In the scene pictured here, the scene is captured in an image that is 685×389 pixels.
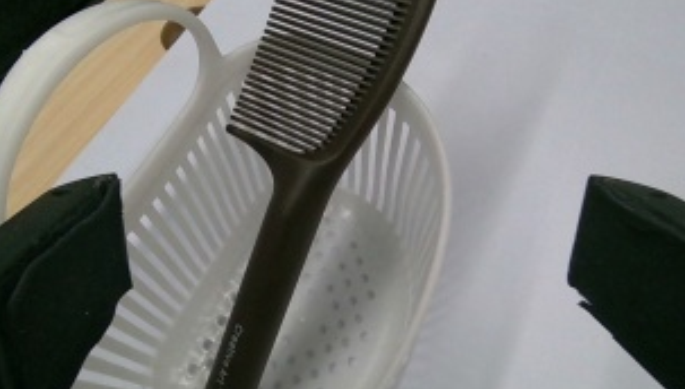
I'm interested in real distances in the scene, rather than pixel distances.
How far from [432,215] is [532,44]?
187 mm

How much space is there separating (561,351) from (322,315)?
10.0 cm

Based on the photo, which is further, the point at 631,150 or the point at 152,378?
the point at 631,150

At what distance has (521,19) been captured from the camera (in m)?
0.296

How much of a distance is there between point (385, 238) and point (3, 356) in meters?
0.179

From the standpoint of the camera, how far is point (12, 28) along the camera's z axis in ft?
4.069

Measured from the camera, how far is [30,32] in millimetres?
1229

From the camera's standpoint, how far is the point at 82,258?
78 millimetres

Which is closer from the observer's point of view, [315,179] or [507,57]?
[315,179]

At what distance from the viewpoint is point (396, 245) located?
22.7 cm

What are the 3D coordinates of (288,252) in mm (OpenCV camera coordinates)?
(-17, 18, 150)

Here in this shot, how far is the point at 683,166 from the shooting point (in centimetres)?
24.6

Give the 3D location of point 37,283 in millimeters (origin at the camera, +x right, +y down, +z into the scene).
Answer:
(-43, 13, 66)

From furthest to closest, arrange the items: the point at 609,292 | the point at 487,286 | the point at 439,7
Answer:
the point at 439,7, the point at 487,286, the point at 609,292

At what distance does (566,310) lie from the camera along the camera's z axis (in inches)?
8.44

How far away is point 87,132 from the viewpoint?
0.271m

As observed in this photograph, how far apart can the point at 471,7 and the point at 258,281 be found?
0.231 meters
